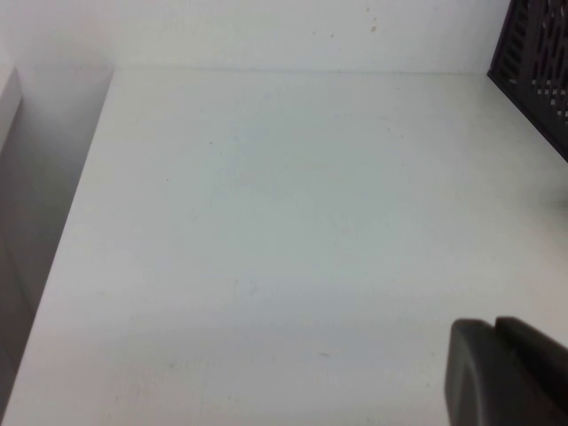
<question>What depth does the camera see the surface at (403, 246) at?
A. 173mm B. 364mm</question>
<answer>B. 364mm</answer>
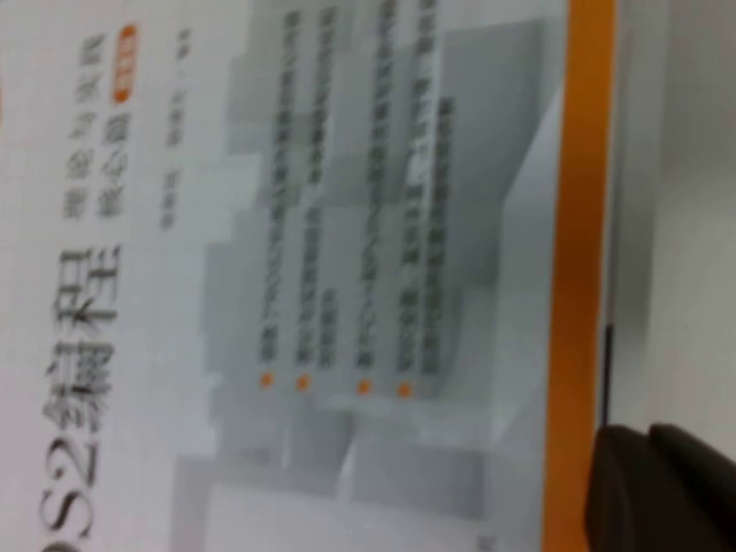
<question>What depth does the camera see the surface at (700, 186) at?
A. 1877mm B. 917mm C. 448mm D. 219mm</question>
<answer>D. 219mm</answer>
